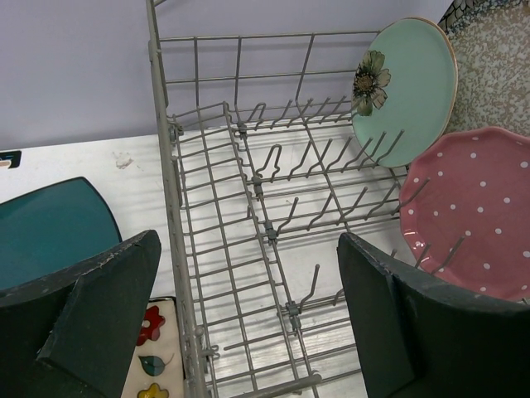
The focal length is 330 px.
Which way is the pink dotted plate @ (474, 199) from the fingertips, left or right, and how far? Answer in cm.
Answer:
Approximately 25.6 centimeters right.
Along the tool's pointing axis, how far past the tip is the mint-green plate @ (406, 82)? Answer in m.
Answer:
Approx. 0.333 meters.
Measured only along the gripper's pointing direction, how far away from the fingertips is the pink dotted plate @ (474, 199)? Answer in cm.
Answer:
Approx. 16.1 centimeters.
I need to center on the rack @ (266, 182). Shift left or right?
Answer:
From what I can see, right.
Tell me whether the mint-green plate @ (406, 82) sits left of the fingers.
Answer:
no
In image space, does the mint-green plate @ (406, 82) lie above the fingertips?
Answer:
Yes.
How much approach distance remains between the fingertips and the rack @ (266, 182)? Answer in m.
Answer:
0.239 meters from the fingertips.
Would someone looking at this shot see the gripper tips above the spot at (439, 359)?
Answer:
Yes.
